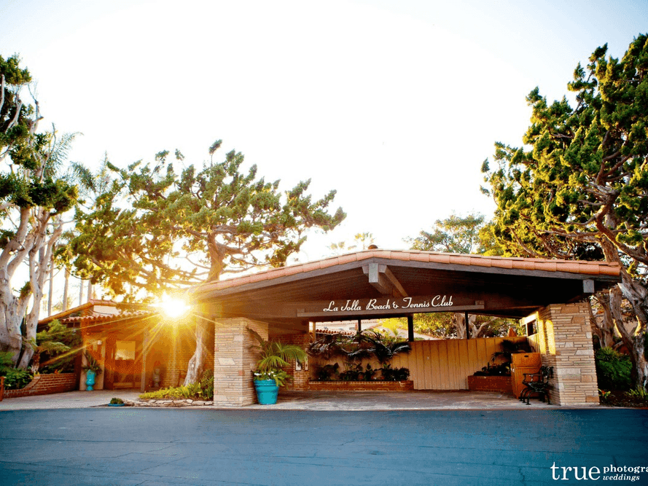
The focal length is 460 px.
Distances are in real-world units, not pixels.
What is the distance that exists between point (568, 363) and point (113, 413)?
33.8 feet

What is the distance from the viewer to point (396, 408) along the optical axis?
34.1 ft

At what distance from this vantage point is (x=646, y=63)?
38.9 ft

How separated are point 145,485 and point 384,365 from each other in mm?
14000

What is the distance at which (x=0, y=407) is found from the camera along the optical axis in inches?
491

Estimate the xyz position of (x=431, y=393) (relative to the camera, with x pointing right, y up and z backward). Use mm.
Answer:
(3402, -4800, -14601)

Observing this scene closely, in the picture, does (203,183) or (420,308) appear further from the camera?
(203,183)

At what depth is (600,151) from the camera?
37.7ft

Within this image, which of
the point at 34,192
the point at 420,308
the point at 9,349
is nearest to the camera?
the point at 420,308

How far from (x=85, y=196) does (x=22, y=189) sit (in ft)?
19.2

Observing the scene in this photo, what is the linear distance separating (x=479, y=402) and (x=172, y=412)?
23.9ft

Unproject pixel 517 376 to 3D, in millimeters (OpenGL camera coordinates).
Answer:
(4943, -3406, -11767)

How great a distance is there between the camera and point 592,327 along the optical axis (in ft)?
49.8

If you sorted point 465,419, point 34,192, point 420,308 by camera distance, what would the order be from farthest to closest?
point 34,192, point 420,308, point 465,419

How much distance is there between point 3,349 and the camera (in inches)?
689

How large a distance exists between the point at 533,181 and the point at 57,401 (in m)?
16.1

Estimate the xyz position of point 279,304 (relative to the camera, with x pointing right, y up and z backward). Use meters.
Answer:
(-1.20, -1.65, -12.30)

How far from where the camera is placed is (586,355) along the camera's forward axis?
10040 millimetres

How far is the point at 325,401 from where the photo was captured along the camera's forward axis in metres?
12.5

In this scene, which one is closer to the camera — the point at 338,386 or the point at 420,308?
the point at 420,308

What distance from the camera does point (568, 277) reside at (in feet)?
29.7

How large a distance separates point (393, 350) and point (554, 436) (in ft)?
36.3

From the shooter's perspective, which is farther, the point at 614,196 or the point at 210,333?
the point at 210,333
